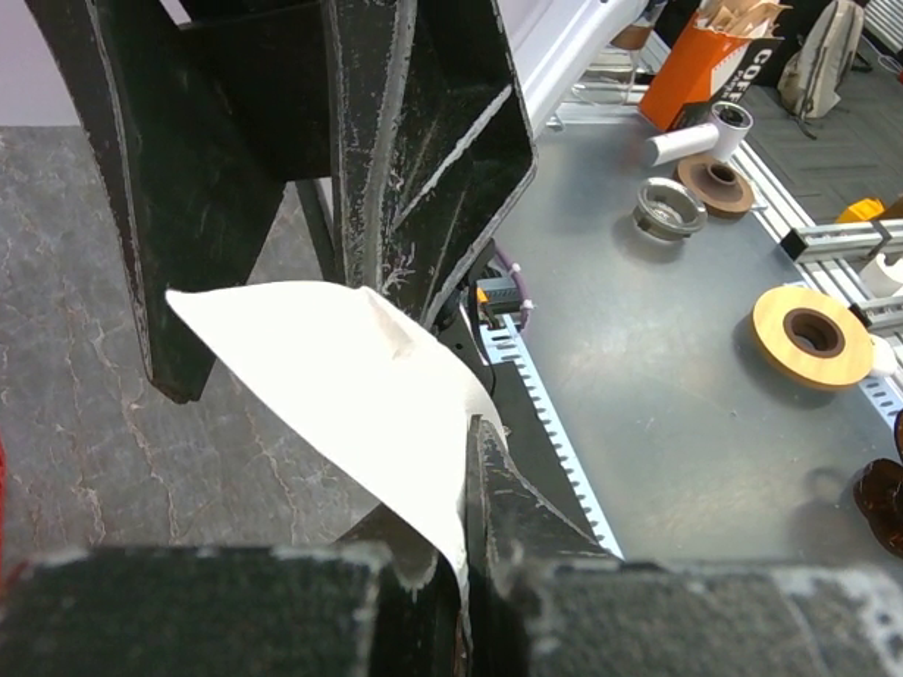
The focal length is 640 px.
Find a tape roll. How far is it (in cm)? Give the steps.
Pixel: (814, 337)
Edge pixels: (757, 303), (866, 372)
Span in pixels = √((866 − 757)² + (372 − 303)²) = 129 px
Physical span ≈ 11.7 cm
Depth = focal length × physical span ÷ span in pixels = 640 × 11.7 ÷ 129 = 58.0 cm
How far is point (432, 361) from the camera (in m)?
0.123
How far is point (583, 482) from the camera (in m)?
0.484
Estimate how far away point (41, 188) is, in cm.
51.6
